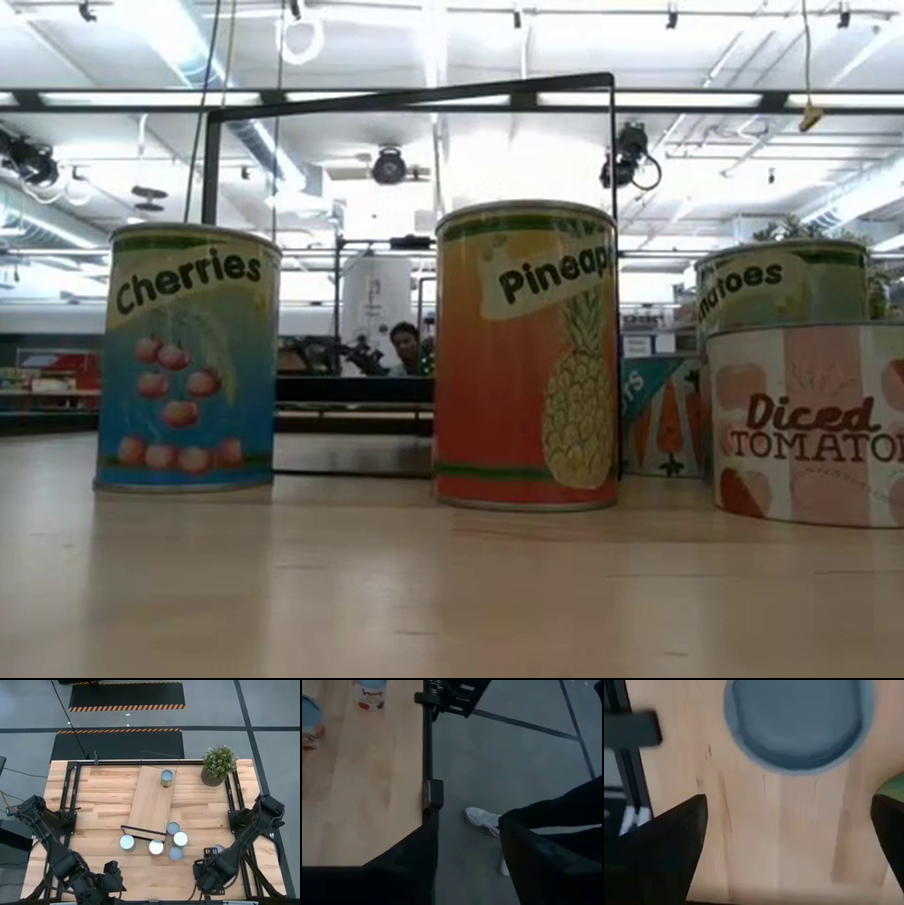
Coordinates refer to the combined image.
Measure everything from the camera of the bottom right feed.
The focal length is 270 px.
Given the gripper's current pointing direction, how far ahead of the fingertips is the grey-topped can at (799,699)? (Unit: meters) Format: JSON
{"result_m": 0.075}

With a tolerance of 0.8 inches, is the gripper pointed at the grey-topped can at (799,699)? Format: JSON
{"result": false}

